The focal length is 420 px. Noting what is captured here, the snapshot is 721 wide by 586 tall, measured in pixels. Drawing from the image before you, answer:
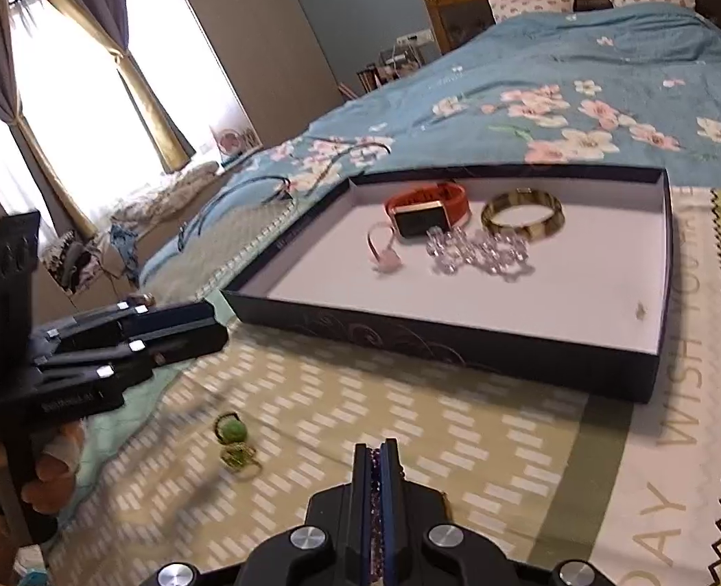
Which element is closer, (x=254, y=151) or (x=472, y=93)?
(x=472, y=93)

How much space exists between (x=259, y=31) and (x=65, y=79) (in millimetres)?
1247

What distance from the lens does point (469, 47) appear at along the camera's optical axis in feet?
5.255

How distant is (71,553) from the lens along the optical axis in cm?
19.6

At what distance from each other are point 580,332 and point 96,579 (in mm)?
317

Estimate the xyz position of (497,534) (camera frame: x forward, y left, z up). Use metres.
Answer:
(0.135, -0.052, -0.090)

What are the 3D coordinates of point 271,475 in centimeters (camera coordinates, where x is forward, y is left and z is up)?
(20.0, 4.7, -9.3)

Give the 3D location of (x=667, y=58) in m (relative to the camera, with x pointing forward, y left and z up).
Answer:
(0.975, -1.008, 0.844)

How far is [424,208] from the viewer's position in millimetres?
313

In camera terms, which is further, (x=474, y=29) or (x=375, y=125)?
(x=474, y=29)

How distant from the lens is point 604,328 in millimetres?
193

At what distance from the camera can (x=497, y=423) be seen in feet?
0.581

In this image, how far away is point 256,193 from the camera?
959mm

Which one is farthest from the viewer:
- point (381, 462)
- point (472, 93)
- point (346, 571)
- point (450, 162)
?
point (472, 93)

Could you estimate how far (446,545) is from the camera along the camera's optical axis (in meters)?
0.069

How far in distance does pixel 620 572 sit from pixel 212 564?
0.182m

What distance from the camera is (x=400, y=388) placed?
0.709 ft

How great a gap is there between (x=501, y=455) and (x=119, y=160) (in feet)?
8.843

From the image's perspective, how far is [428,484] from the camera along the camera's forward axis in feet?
0.543

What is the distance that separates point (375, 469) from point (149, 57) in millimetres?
2903

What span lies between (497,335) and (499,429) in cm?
4.2

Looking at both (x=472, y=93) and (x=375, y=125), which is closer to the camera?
(x=472, y=93)

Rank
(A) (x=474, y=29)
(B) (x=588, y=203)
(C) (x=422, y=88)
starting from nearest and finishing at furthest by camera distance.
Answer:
(B) (x=588, y=203), (C) (x=422, y=88), (A) (x=474, y=29)
